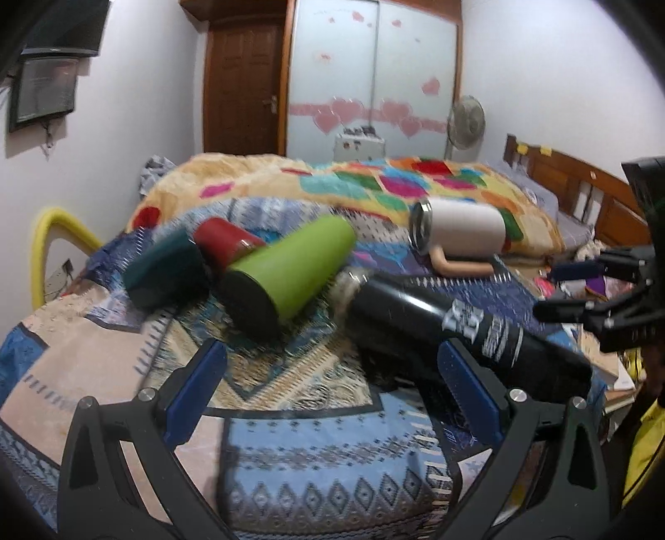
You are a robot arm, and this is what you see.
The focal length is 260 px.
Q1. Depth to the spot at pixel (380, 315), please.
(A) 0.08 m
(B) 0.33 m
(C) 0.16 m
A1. C

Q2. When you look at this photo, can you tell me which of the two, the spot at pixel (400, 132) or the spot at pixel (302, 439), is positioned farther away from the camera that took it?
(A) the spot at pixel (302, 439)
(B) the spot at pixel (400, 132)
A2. B

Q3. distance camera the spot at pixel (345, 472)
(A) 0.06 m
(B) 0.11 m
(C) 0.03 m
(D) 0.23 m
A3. B

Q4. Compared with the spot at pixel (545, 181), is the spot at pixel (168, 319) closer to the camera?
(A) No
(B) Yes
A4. B

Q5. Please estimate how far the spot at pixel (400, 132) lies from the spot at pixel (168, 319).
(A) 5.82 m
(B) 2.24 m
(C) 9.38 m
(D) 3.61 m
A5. B

